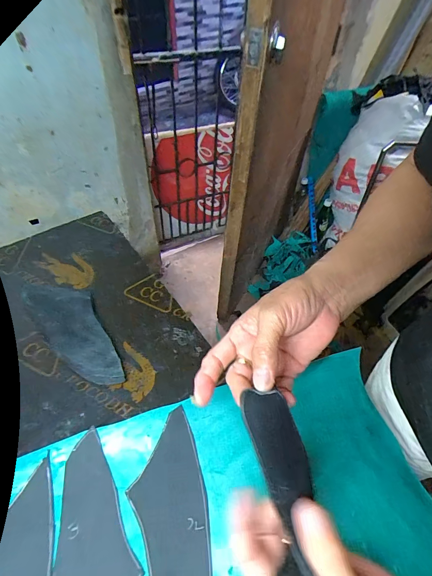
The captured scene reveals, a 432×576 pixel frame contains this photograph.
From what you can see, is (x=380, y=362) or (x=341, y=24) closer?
(x=380, y=362)

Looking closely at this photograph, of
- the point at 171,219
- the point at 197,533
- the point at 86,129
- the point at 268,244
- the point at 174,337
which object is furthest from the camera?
the point at 171,219

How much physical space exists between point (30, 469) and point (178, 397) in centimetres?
16.1

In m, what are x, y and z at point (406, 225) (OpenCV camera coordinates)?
(0.182, -0.060, 0.296)

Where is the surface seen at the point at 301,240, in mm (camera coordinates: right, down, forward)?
(390, -215, 1410)

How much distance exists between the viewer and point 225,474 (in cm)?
31.4

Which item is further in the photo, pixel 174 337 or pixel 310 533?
pixel 174 337

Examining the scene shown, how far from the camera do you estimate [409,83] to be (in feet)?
3.33

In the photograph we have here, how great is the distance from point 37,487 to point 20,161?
88.5 cm

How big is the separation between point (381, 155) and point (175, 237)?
1.05m

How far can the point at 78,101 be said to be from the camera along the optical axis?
0.88 m

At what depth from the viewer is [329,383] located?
0.40 m

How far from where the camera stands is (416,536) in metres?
0.31

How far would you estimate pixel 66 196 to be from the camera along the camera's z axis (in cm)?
100.8

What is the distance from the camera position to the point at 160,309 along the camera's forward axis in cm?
44.9

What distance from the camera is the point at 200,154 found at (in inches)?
56.08

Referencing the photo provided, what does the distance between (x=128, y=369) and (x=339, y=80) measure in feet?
4.29

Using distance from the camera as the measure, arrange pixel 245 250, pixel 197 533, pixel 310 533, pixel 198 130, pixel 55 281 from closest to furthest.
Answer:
pixel 310 533 → pixel 197 533 → pixel 55 281 → pixel 245 250 → pixel 198 130

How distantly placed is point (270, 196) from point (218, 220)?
0.67 metres

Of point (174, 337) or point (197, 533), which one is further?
point (174, 337)

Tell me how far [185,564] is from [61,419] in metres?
0.19

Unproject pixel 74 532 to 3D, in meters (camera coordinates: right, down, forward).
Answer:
(-0.131, 0.226, 0.286)

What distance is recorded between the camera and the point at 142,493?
30.6 cm
